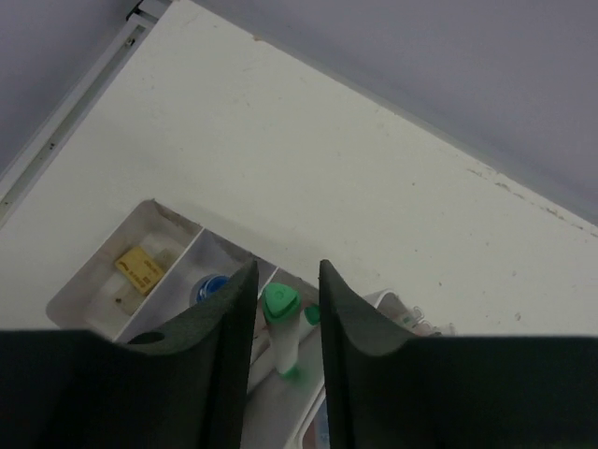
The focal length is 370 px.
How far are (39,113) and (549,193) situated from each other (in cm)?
56.6

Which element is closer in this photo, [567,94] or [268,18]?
[567,94]

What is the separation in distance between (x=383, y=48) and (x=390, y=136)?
0.091m

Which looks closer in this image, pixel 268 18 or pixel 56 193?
pixel 56 193

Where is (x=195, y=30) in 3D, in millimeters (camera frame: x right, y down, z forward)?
(-113, -203, 373)

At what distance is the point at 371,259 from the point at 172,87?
25.3cm

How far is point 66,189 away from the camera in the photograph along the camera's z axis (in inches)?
11.65

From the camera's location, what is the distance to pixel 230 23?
0.388 meters

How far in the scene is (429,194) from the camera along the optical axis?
397mm

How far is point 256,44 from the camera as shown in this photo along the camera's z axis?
38.9cm

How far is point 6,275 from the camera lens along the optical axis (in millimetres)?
267

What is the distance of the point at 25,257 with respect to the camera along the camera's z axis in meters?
0.274

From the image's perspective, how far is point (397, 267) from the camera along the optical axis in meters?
0.361

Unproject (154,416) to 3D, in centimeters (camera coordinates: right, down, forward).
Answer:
(-2.1, 2.7, 5.1)

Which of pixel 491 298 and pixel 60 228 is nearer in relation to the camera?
pixel 60 228

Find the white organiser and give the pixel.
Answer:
(89, 285)

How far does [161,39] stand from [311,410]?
0.361 metres

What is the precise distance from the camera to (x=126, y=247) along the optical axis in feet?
0.902

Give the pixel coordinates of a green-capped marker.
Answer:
[280, 303]
